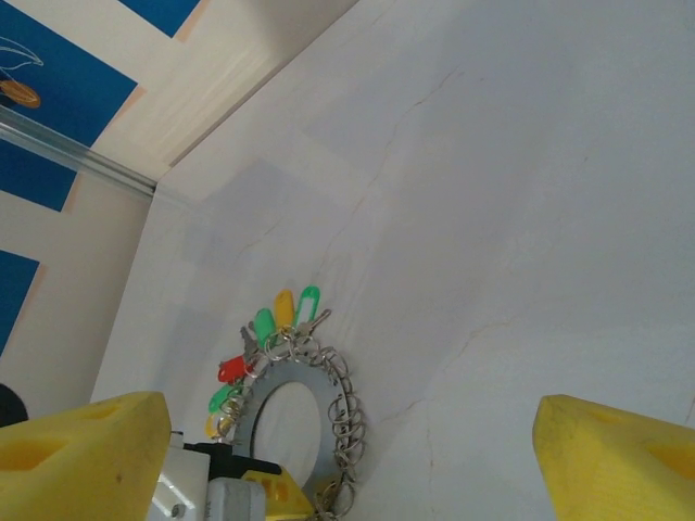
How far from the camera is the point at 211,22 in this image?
1.983 ft

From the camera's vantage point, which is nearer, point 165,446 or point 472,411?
point 165,446

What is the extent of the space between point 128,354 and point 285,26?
1.761 ft

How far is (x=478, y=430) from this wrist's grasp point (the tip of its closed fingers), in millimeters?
158

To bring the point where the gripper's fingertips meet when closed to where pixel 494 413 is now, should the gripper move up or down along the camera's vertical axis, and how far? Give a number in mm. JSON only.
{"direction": "down", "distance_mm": 46}

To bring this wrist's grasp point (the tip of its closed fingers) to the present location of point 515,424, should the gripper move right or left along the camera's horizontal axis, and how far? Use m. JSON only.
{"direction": "right", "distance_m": 0.084}

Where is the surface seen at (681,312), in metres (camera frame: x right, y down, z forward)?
(0.144, 0.022, 0.181)

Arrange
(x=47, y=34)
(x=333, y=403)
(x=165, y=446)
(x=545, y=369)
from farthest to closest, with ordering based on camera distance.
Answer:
1. (x=47, y=34)
2. (x=333, y=403)
3. (x=545, y=369)
4. (x=165, y=446)

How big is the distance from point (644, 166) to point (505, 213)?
7.4 cm

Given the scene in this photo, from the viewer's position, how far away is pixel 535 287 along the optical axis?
23.1cm

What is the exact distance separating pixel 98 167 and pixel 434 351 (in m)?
0.89

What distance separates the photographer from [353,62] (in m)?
0.47

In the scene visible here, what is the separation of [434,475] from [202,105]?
0.71m

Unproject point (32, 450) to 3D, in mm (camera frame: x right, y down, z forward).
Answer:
(-54, 33, 72)

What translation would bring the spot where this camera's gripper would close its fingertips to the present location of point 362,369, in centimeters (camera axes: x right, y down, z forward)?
(1.0, 4.3, 20.4)

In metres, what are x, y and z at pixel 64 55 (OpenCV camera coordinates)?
(-0.445, -0.325, 0.670)

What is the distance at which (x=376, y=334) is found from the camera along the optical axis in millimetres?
301

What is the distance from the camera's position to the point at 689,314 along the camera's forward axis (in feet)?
0.59

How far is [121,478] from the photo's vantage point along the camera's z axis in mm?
77

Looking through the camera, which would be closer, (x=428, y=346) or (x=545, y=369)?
(x=545, y=369)

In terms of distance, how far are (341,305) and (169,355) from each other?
306 mm

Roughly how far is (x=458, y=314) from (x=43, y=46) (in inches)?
30.04

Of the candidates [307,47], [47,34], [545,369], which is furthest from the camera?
[47,34]

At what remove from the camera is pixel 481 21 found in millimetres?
343

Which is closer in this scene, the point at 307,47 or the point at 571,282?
the point at 571,282

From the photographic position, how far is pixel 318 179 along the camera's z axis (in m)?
0.43

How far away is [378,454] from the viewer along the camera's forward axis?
26.3 centimetres
